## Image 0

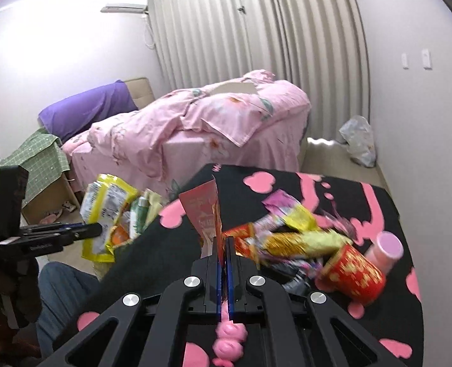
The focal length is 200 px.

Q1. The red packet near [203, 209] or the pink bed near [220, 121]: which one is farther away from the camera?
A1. pink bed

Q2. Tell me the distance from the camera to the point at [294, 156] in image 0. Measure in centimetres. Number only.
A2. 79.0

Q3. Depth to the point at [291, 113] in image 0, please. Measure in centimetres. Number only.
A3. 70.1

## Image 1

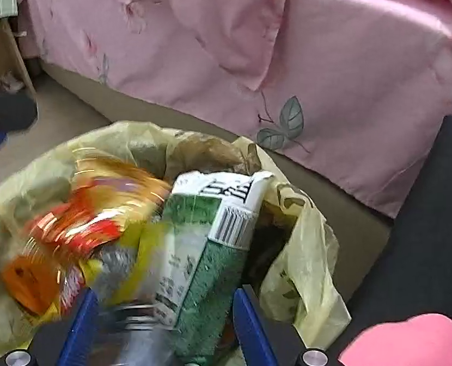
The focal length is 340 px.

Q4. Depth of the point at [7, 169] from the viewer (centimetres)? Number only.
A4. 100.7

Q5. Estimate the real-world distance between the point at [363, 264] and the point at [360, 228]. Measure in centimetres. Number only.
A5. 6.9

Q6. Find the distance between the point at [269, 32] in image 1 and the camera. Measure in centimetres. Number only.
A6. 38.3

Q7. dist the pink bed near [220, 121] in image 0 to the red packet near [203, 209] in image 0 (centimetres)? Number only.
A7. 46.1

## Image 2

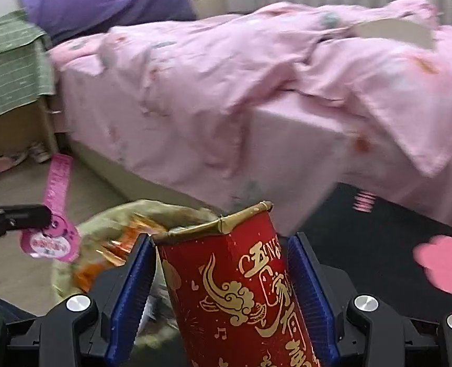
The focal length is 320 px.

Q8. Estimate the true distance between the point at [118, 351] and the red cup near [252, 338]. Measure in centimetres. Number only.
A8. 4.6

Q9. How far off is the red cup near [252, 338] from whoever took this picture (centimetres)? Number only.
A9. 9.7

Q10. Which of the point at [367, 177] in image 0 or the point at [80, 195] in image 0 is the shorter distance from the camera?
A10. point at [367, 177] in image 0

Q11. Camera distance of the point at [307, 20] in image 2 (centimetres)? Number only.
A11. 60.7

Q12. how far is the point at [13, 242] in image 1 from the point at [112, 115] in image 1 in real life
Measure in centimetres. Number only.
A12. 88.2

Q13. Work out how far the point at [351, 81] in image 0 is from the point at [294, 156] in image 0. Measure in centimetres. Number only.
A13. 164.5

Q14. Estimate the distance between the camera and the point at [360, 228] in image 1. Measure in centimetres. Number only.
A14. 45.9

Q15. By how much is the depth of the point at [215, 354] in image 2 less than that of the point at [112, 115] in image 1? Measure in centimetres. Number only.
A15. 91.6

